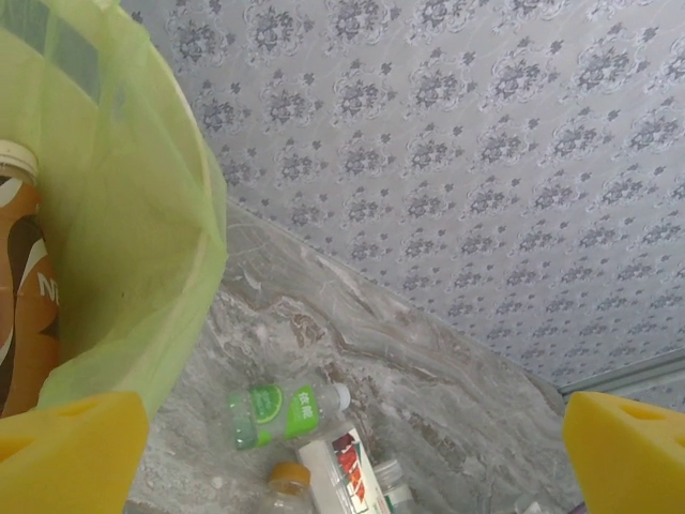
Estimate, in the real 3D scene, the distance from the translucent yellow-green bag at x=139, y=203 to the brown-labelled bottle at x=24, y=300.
7.5cm.
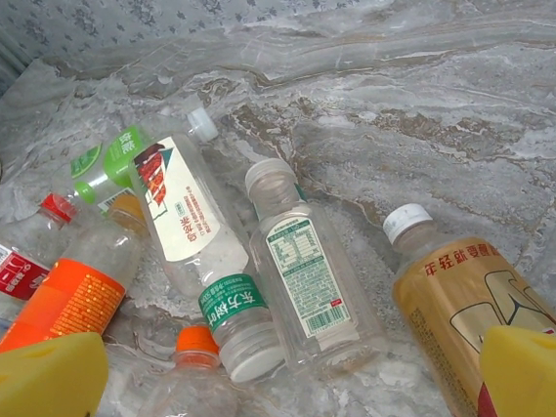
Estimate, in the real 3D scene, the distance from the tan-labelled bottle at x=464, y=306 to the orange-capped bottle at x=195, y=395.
15.8cm.
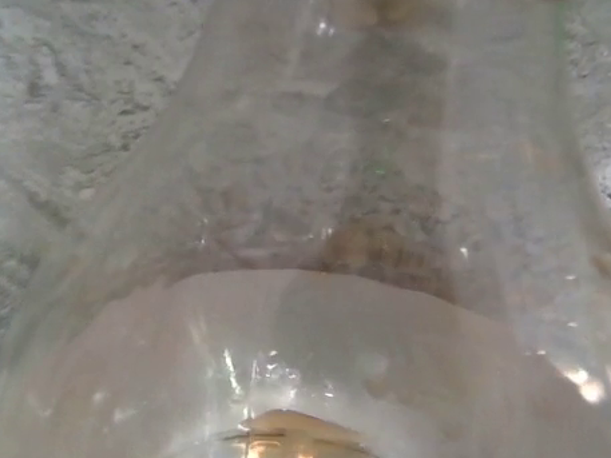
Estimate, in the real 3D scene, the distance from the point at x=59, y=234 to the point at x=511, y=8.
8.1cm.
